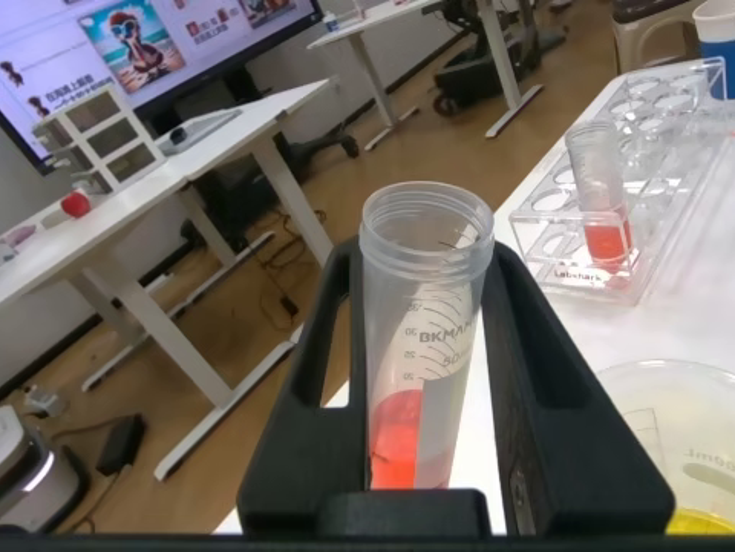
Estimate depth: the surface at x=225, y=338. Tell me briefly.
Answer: 6.8 feet or so.
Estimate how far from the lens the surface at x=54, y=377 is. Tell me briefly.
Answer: I'd say 8.2 feet.
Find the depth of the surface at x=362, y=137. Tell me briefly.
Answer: It's 11.5 feet away.
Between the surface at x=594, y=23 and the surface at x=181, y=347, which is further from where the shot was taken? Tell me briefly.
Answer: The surface at x=594, y=23 is more distant.
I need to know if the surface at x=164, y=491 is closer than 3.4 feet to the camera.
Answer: no
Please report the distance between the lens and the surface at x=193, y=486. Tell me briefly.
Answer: 4.8 feet, roughly.
